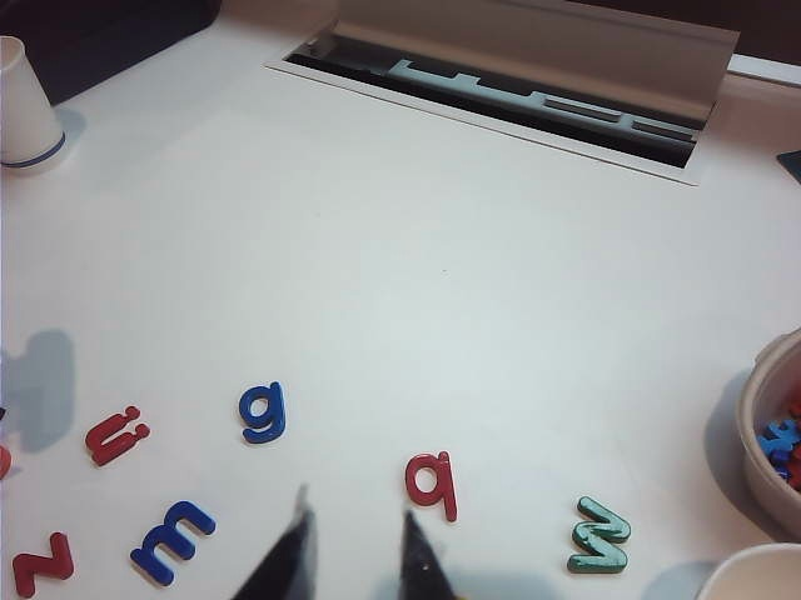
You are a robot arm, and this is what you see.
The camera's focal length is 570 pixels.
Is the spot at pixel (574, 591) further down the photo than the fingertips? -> yes
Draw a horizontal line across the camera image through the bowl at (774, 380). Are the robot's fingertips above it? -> no
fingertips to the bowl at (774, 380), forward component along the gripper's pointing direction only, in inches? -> 6
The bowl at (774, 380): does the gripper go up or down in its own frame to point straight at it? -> down
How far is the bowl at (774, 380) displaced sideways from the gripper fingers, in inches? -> 7 to the right
